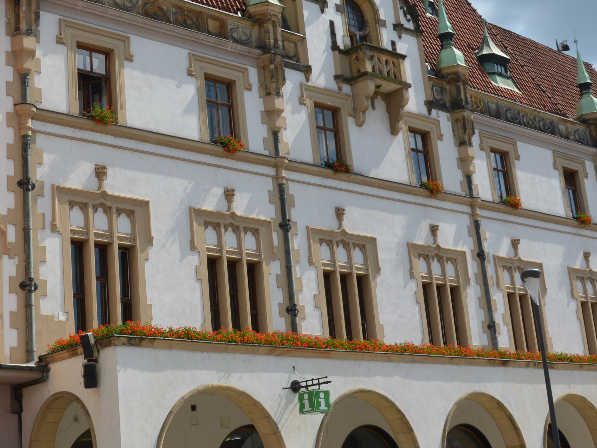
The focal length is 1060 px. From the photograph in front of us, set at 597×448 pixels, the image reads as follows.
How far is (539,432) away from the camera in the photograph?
1034 inches

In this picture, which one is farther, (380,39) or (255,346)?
(380,39)

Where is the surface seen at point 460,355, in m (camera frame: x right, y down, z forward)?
(3.55, 2.90, 24.82)

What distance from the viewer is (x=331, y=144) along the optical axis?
1127 inches

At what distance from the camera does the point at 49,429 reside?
19733 millimetres

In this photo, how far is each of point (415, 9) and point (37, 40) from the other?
14178 millimetres

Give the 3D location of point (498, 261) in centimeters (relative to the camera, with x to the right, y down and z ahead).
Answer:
(574, 104, 3238)

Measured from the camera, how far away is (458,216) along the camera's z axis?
31.6 m

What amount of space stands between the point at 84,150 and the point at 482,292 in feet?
44.6

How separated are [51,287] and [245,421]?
539 cm

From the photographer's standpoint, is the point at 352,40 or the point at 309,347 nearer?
the point at 309,347

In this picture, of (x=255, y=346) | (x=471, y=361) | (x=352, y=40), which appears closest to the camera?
(x=255, y=346)

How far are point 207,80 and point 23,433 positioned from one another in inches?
395

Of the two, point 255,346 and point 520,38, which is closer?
point 255,346

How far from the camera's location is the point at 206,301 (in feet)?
78.4

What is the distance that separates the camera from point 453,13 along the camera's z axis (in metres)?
38.9

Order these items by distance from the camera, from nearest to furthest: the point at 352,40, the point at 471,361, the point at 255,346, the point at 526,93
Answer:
the point at 255,346, the point at 471,361, the point at 352,40, the point at 526,93

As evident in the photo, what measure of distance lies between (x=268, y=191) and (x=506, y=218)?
994 centimetres

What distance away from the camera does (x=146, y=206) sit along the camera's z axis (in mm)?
23329

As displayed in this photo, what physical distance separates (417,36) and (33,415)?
17.6 m

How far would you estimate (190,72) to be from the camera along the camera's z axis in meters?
25.4

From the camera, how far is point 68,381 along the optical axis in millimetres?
18969

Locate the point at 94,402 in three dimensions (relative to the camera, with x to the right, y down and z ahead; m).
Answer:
(-3.53, 3.08, 18.35)
